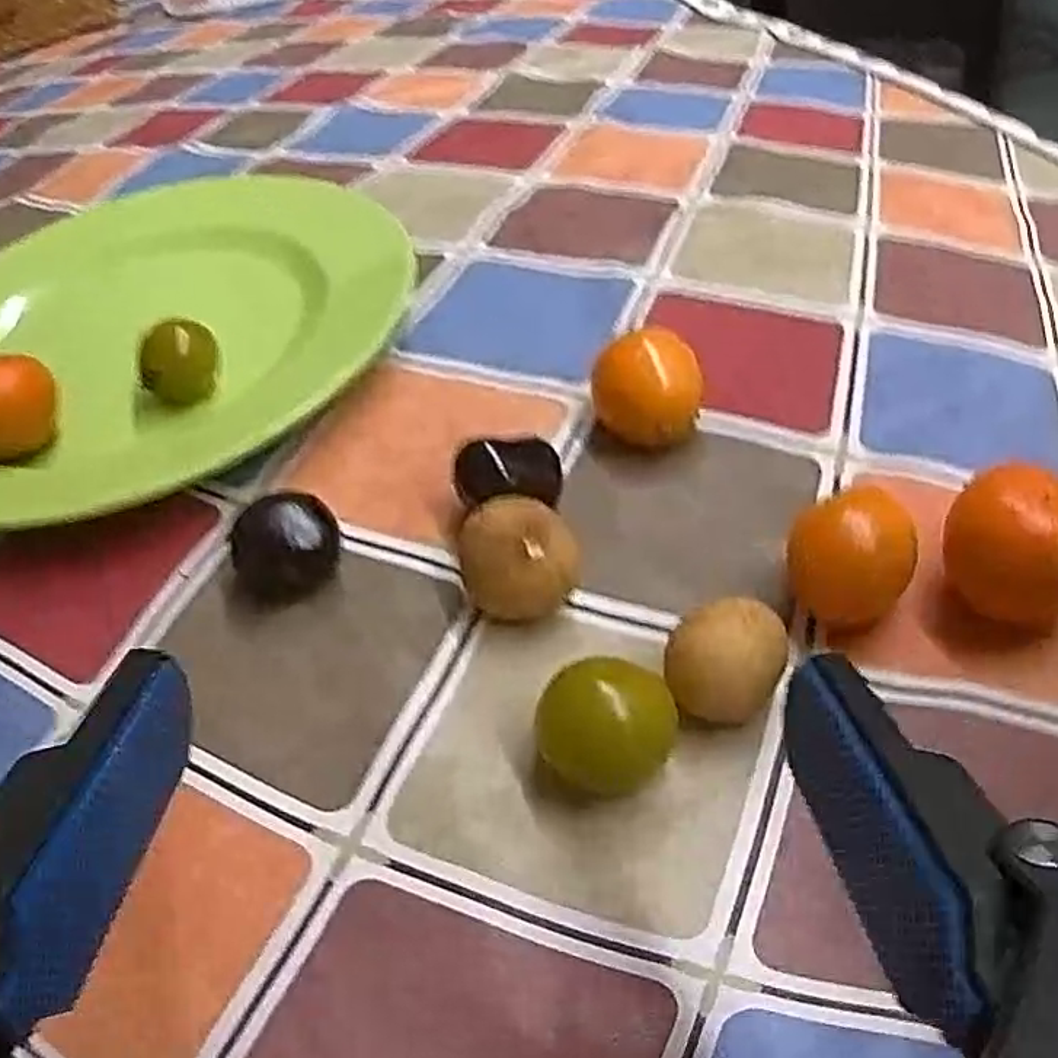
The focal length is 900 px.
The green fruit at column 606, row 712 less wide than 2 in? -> Yes.
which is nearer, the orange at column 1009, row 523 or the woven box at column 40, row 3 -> orange
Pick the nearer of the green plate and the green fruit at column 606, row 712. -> green fruit
